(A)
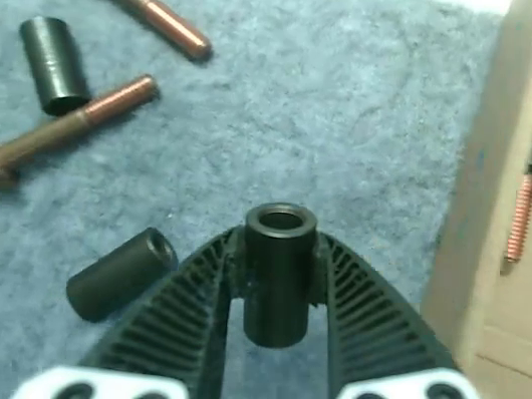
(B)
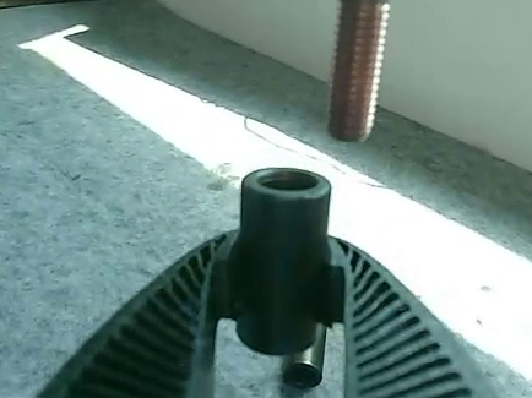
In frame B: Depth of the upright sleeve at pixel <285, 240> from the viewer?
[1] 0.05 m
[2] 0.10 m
[2]
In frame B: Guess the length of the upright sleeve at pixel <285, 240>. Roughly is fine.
0.04 m
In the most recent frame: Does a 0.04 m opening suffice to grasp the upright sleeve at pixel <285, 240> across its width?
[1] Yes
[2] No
[1]
